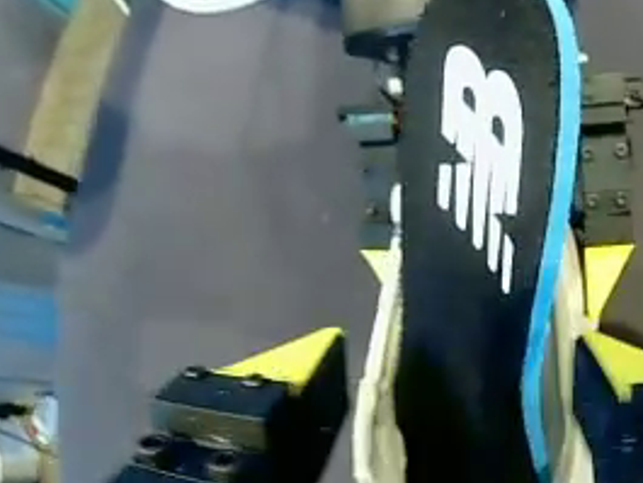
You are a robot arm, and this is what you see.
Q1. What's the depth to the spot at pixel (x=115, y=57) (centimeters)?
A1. 46.4 centimeters

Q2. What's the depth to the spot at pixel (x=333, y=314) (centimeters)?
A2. 29.6 centimeters

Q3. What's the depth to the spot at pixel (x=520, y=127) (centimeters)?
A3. 10.9 centimeters

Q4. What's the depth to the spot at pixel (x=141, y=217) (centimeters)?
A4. 39.3 centimeters

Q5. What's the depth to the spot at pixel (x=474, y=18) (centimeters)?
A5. 11.3 centimeters

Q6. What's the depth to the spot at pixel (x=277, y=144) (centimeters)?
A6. 33.7 centimeters

